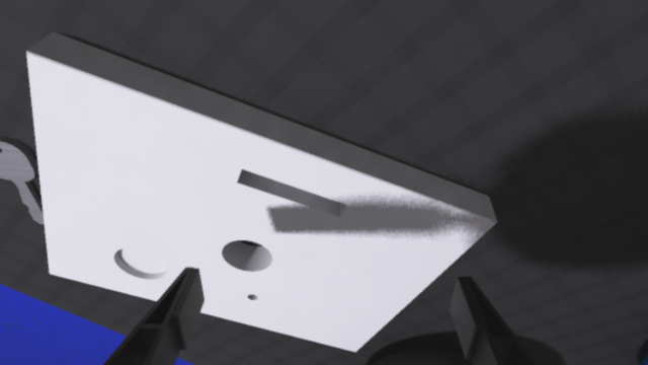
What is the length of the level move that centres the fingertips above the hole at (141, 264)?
0.10 meters
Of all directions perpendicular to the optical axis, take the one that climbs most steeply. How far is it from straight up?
47 deg
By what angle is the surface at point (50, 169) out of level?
0 deg
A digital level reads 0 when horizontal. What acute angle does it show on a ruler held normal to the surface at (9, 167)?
90 deg
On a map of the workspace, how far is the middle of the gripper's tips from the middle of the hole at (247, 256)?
0.05 meters
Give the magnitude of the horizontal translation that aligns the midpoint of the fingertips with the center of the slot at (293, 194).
0.02 meters
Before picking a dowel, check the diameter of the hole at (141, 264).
0.03 meters
